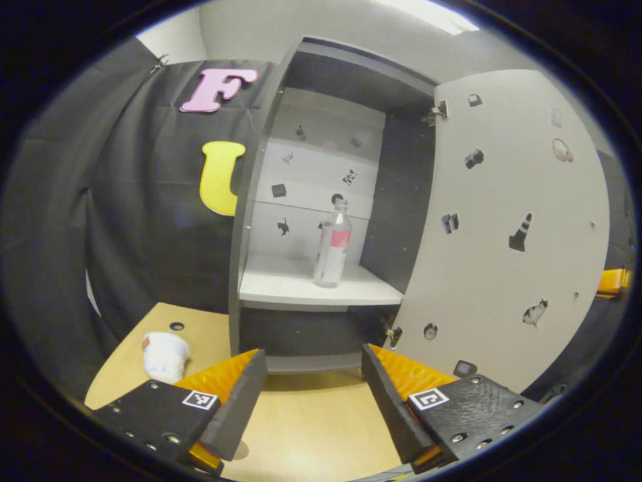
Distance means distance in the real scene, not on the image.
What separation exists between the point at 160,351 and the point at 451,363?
0.634 m

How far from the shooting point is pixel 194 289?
0.731 m

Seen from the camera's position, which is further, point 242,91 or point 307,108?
point 242,91

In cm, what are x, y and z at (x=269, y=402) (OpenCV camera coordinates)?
(-12.7, 47.0, 38.8)

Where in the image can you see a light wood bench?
[315, 428]

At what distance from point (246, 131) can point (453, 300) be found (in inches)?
35.18

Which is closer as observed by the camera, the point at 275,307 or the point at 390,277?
the point at 390,277

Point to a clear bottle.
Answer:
(333, 248)

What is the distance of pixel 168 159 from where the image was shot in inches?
23.95

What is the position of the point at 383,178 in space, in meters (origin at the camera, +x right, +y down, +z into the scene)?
(0.196, -0.222, 0.622)

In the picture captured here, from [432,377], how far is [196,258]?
823mm

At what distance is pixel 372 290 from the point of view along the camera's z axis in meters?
0.469

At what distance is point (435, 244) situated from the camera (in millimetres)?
381

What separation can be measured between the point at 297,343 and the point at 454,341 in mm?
385

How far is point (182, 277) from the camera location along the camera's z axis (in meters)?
0.705

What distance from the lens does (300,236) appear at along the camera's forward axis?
64.2cm

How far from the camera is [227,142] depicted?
0.677 metres

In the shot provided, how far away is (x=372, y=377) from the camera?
108mm

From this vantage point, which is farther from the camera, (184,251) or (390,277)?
(184,251)

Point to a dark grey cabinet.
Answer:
(315, 201)
